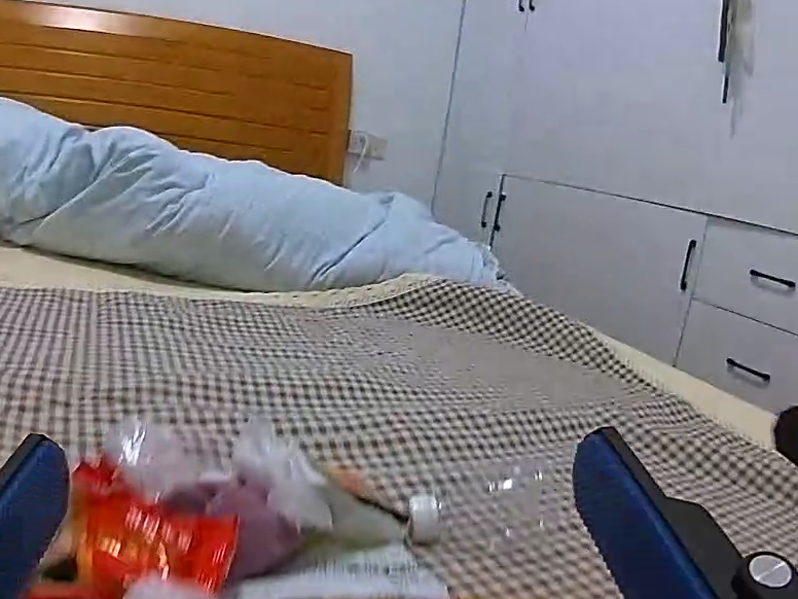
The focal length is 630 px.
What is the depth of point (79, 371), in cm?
56.6
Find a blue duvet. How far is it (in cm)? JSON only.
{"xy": [121, 209], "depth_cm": 98.3}
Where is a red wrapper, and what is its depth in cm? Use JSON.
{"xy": [152, 538], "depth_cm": 25.2}
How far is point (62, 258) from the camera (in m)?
1.038
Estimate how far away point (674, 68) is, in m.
1.392
